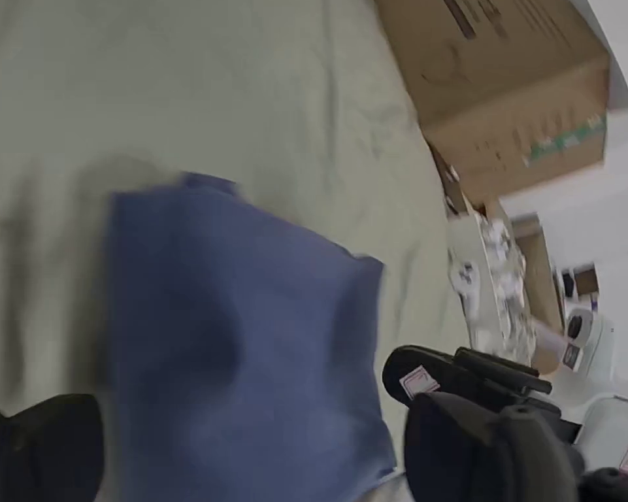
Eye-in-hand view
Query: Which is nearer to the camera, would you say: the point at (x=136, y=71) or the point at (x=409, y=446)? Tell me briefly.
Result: The point at (x=409, y=446) is nearer.
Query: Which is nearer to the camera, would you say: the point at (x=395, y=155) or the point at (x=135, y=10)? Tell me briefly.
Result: The point at (x=135, y=10) is nearer.
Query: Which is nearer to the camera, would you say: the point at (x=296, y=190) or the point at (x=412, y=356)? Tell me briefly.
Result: The point at (x=412, y=356) is nearer.
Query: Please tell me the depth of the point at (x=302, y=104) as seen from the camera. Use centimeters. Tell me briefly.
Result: Somewhere near 34.8cm.
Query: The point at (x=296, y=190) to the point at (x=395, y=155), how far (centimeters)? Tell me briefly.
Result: Around 31.2cm.
